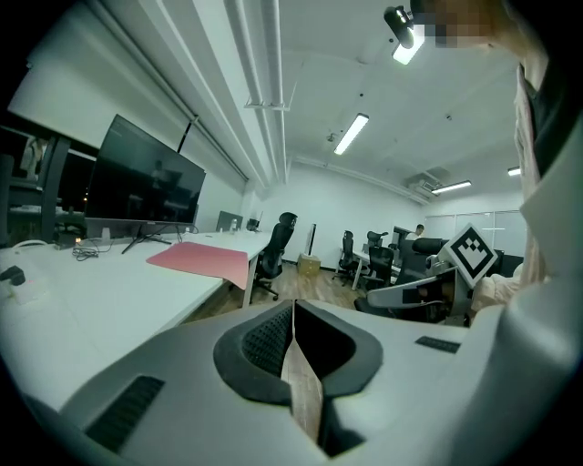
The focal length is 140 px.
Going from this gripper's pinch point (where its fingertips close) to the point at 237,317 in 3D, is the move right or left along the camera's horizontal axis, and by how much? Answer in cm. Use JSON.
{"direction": "left", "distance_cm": 4.0}

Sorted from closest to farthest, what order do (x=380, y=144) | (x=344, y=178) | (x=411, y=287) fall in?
(x=411, y=287)
(x=380, y=144)
(x=344, y=178)

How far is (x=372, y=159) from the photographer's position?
10.881ft

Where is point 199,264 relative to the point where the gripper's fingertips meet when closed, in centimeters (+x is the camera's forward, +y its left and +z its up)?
(38.7, 38.8, -8.3)

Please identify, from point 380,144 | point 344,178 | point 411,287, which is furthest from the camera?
point 344,178

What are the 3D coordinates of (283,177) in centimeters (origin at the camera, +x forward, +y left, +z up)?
(291.4, 18.8, 118.4)

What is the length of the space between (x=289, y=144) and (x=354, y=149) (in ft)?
5.69

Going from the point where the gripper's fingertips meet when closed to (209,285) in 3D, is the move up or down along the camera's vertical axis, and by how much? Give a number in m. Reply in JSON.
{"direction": "down", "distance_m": 0.115}

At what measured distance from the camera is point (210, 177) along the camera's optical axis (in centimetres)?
147.8

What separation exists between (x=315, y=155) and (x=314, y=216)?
66.69 inches

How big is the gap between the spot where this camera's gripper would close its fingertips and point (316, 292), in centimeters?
241.3

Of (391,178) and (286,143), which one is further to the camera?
(391,178)

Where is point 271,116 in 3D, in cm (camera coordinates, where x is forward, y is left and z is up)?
(191.9, 36.1, 196.6)

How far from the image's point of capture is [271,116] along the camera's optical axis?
6.362 feet

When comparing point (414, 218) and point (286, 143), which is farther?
point (414, 218)

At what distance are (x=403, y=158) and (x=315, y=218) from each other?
2979 millimetres

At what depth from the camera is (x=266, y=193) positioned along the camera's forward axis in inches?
140.62

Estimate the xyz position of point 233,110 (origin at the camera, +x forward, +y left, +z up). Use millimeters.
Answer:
(1055, 589, 1219)

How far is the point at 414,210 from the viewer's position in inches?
151.45

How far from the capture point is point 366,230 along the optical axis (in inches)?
146.94

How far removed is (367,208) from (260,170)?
310.8 cm

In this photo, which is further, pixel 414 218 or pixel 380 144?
pixel 414 218

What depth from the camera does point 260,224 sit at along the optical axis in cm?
356.2

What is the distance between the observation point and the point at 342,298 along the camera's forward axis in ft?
7.26

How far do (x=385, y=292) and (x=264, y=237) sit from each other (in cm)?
215.9

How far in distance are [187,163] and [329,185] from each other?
11.722 feet

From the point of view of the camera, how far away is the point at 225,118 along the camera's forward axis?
1094 mm
